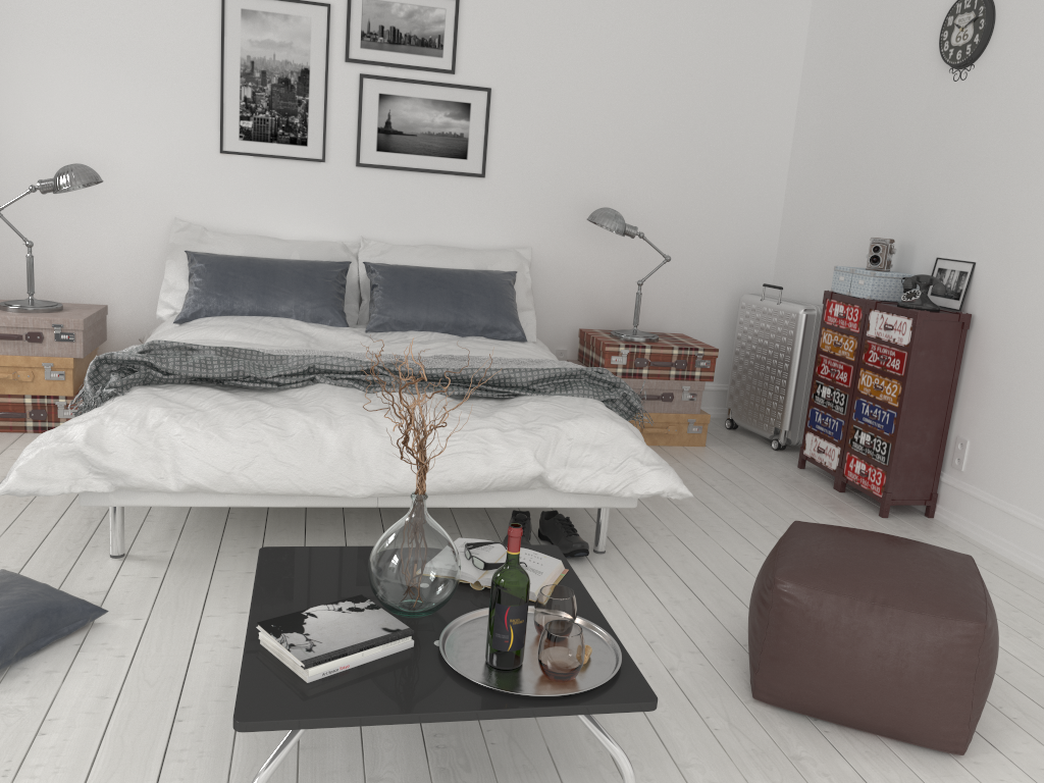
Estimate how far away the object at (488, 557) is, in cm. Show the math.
Edge pixels: (465, 549), (506, 549)
Physical span ≈ 10.8 cm
Span in the image = 506 - 465 = 41 px
Focal length ≈ 900 px
Depth = focal length * physical span / span in the image = 900 * 10.8 / 41 = 237.1 cm
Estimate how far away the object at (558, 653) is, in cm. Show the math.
Edge pixels: (561, 618), (561, 680)
Physical span ≈ 12.7 cm
Span in the image = 680 - 618 = 62 px
Depth = focal length * physical span / span in the image = 900 * 12.7 / 62 = 184.4 cm
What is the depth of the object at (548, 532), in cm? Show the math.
Edge pixels: (510, 521), (587, 543)
Physical span ≈ 29.4 cm
Span in the image = sqrt((587 - 510)^2 + (543 - 521)^2) = 80 px
Depth = focal length * physical span / span in the image = 900 * 29.4 / 80 = 330.8 cm
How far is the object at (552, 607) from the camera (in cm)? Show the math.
Edge pixels: (540, 590), (540, 635)
Physical span ≈ 10.0 cm
Span in the image = 635 - 590 = 45 px
Depth = focal length * physical span / span in the image = 900 * 10.0 / 45 = 200.0 cm
